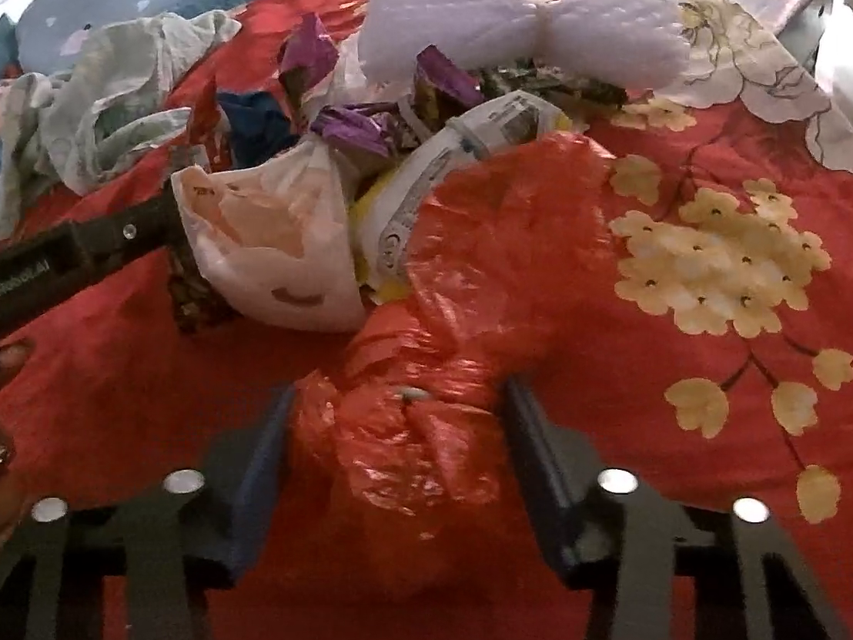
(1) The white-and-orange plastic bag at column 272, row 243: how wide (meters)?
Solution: About 0.056 meters.
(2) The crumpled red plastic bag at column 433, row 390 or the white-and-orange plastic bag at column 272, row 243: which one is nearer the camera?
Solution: The crumpled red plastic bag.
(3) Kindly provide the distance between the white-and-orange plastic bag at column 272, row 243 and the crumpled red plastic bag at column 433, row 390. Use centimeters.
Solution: About 7.7 centimeters.
